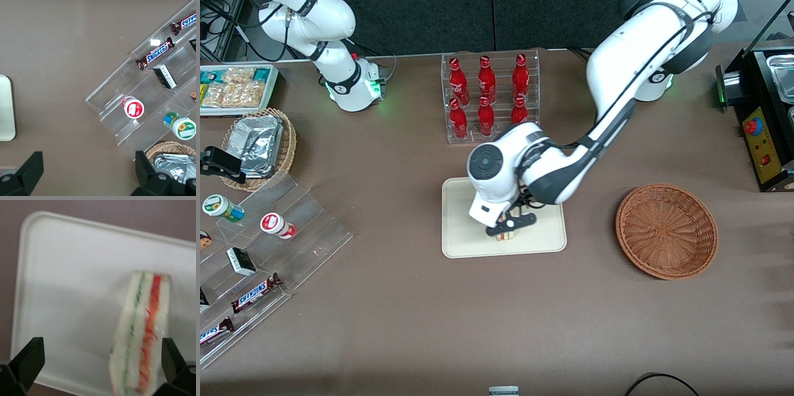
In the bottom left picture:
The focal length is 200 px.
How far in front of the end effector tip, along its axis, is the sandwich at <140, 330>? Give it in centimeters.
about 5.9 cm
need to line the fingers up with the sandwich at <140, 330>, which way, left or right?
right
